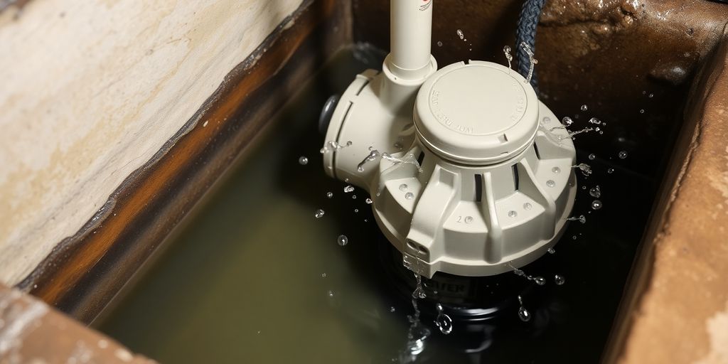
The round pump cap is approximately 11 cm in width.
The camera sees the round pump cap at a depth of 85 cm.
